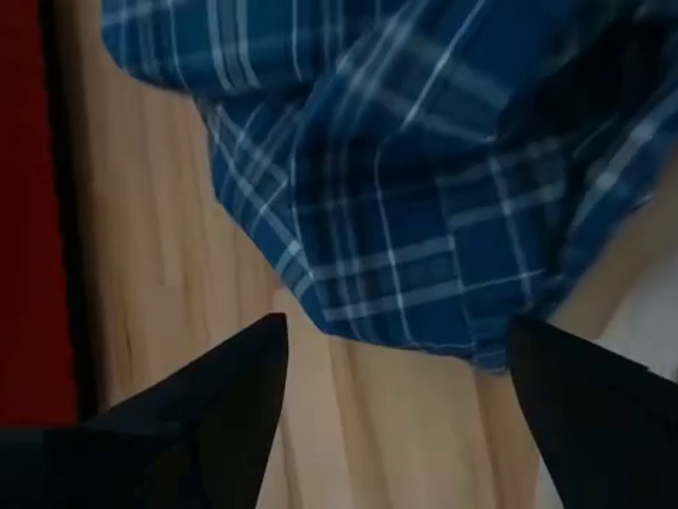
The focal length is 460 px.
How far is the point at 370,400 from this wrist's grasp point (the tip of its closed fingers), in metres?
0.18

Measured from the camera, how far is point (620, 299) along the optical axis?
0.654 feet

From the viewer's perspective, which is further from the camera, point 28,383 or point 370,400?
point 28,383

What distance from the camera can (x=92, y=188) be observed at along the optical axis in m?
0.45

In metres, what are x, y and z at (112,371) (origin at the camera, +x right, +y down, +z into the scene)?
(-0.212, 0.110, 0.438)

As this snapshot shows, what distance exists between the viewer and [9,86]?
1.308 feet

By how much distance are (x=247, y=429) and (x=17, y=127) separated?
1.414 ft

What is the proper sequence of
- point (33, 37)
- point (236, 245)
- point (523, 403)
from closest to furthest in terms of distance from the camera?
point (523, 403) < point (236, 245) < point (33, 37)

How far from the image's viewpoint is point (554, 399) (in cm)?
8.3

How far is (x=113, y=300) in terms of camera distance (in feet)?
1.42

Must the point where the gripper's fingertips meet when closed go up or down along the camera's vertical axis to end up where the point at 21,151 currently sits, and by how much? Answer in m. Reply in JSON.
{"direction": "up", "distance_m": 0.107}

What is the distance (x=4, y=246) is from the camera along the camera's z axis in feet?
1.25

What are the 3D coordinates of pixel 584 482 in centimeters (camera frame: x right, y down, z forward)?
(4.2, 3.9, 7.5)

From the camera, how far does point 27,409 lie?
0.38 meters

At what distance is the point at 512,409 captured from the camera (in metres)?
0.23

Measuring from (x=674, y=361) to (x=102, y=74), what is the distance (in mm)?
493

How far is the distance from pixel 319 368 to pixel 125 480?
0.846 feet

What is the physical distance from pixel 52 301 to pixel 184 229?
0.462ft

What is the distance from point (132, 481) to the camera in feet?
0.16

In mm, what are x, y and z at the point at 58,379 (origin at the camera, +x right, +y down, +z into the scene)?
(-241, 108, 403)

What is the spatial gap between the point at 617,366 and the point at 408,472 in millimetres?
217

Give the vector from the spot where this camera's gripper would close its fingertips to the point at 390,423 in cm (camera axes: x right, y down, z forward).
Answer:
(1.5, 8.0, 16.1)

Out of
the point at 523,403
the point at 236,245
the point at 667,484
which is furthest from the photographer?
the point at 236,245

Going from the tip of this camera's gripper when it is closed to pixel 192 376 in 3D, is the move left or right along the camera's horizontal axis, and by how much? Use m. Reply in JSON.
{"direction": "left", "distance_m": 0.039}

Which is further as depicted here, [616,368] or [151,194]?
[151,194]

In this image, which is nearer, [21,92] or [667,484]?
[667,484]

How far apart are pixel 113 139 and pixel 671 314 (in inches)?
17.52
